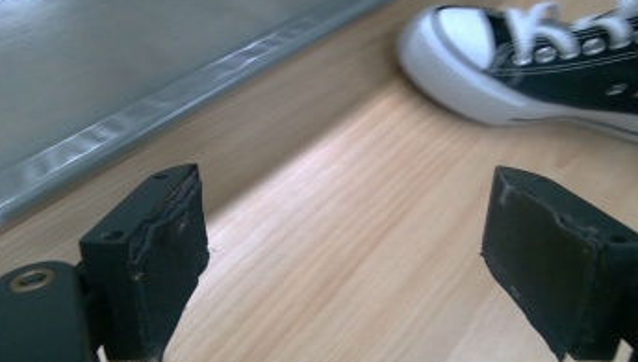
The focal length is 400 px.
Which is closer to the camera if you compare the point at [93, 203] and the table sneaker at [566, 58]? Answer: In the comparison between the point at [93, 203] and the table sneaker at [566, 58], the closer to the camera is the point at [93, 203].
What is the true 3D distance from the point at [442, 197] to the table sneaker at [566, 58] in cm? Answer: Taking depth into account, the point at [442, 197] and the table sneaker at [566, 58] are 12.2 cm apart.
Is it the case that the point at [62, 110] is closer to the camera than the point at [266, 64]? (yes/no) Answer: yes
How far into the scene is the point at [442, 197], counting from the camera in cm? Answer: The camera's distance to the point at [442, 197] comes out to 25.4 cm.
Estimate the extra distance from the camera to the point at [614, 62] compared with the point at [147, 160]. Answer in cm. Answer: The extra depth of the point at [614, 62] over the point at [147, 160] is 4.7 cm.
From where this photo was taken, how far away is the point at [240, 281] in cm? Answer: Along the camera's viewing axis, the point at [240, 281] is 19.7 cm out.
